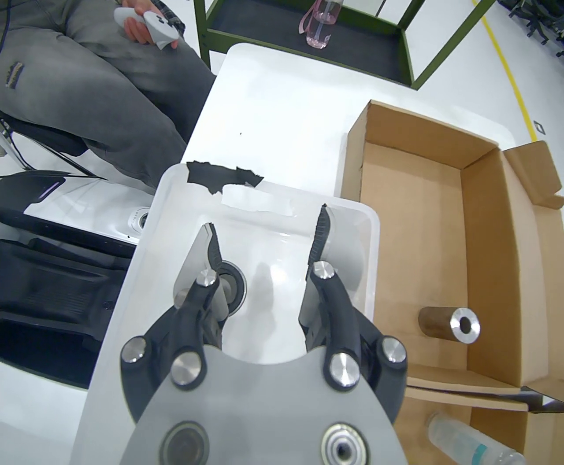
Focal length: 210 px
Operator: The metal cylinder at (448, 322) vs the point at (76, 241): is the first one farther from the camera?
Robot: nope
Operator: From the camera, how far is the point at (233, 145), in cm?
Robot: 30.8 centimetres
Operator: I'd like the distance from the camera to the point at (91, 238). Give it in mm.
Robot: 475 millimetres
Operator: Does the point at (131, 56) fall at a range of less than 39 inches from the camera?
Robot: yep
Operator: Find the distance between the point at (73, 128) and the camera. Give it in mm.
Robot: 379 millimetres
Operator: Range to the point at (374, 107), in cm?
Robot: 27.4 centimetres
